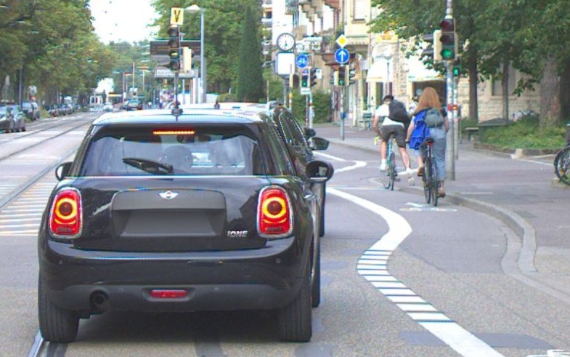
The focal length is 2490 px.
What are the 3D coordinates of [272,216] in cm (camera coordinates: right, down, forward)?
(-7, 22, 1484)

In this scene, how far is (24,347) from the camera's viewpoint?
1530 cm

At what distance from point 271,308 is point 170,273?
2.20 feet

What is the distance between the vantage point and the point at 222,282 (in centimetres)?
1482

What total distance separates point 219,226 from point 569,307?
472 cm

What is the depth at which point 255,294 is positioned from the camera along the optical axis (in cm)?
1482

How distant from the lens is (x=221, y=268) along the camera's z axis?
48.4 ft

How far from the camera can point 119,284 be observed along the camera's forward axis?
14.9 meters

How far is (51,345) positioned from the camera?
15582mm

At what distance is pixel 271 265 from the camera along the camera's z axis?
14879 millimetres

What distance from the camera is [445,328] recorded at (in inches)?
665

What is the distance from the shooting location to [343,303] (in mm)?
18499

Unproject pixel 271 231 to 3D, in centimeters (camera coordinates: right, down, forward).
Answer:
(-8, 31, 1477)

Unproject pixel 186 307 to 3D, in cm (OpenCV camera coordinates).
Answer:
(-58, 76, 1487)

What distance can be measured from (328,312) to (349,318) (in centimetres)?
40

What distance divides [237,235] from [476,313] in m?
3.58
